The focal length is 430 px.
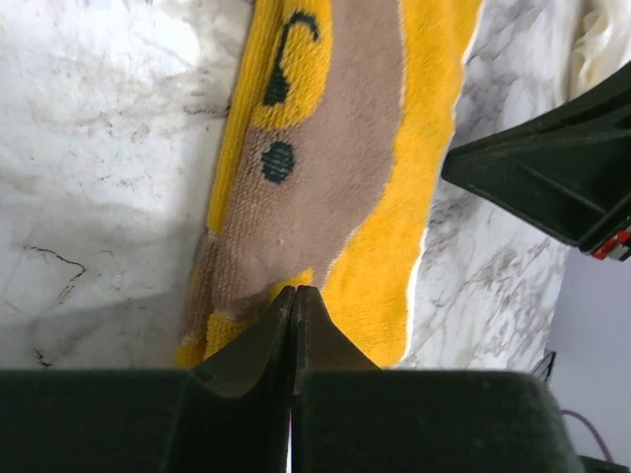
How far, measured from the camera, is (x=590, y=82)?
0.397m

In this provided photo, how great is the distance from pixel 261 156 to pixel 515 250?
35.9 cm

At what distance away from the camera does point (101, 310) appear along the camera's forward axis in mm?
115

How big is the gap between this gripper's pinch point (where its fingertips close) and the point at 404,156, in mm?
80

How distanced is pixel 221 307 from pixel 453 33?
0.157m

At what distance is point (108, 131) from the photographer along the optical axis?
0.107 m

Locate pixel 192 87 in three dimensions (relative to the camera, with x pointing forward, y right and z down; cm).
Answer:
(12.1, -3.5, -4.2)

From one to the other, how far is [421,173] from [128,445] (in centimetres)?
18.5

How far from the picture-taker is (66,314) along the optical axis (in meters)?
0.109

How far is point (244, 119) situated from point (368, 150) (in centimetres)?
5.4

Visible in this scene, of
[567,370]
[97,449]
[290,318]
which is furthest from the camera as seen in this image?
[567,370]

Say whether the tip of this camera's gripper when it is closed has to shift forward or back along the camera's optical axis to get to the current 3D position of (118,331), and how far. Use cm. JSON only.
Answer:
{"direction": "back", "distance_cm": 2.8}

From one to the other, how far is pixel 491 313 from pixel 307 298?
0.327 metres

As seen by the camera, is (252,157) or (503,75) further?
(503,75)

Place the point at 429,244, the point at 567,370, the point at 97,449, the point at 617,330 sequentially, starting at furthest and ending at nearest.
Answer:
the point at 567,370, the point at 617,330, the point at 429,244, the point at 97,449

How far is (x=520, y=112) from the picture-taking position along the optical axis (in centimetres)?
33.2

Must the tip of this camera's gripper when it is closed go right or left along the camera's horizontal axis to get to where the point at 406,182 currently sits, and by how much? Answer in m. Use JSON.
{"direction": "right", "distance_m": 0.047}

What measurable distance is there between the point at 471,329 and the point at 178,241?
12.05 inches

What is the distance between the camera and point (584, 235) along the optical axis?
217 millimetres

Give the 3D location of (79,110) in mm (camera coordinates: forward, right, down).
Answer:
(100, -56, -30)

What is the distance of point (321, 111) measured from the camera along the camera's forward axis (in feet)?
0.451

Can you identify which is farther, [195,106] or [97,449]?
[195,106]

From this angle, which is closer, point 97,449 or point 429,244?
point 97,449

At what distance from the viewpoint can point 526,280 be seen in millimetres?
481

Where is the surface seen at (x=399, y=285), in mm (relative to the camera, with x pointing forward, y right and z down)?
(206, 41, 24)

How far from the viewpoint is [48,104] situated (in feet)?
0.313

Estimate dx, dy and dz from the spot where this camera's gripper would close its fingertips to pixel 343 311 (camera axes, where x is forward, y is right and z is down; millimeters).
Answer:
(33, 19, 12)
